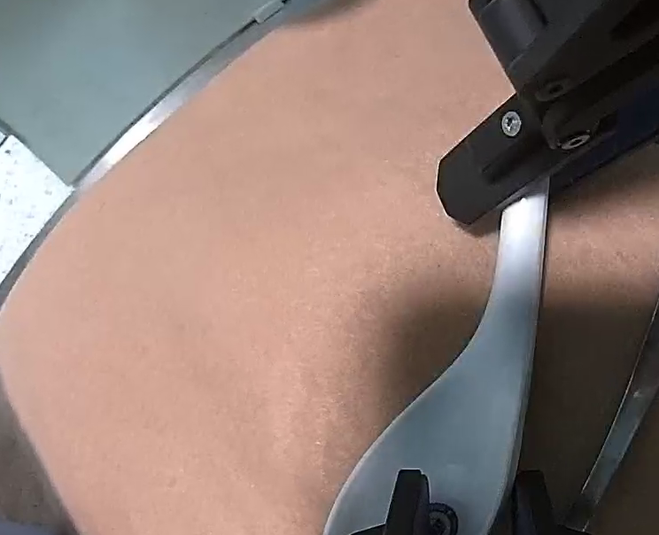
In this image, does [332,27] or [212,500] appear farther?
[332,27]

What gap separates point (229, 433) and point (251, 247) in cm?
5.6

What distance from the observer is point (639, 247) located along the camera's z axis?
130mm

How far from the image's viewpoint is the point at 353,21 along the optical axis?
0.188 m

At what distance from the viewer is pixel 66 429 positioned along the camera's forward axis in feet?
0.591

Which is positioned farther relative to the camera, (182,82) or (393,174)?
(182,82)

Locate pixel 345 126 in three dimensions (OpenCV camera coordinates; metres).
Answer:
(0.004, -0.046, 0.172)

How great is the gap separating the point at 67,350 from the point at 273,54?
0.433ft

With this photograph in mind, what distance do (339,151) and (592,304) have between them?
89 mm

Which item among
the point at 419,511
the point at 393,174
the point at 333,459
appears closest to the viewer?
the point at 419,511

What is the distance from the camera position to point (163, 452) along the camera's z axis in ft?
0.527

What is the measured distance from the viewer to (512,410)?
0.117 meters

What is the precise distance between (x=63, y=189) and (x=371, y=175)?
0.175 meters

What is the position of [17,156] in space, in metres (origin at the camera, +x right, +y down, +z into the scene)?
(-0.188, -0.070, 0.280)

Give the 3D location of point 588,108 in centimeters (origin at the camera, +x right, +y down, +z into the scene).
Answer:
(4.4, -3.0, 8.6)

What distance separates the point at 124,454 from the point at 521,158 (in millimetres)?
150

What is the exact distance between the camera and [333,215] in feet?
0.534

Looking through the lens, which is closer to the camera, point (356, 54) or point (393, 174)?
point (393, 174)

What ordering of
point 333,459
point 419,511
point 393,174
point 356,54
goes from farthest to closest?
point 356,54 → point 393,174 → point 333,459 → point 419,511

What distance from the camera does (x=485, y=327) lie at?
131 mm

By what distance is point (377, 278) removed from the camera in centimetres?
15.2

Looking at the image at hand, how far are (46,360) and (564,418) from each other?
186 mm

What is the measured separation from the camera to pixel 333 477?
13.9 centimetres
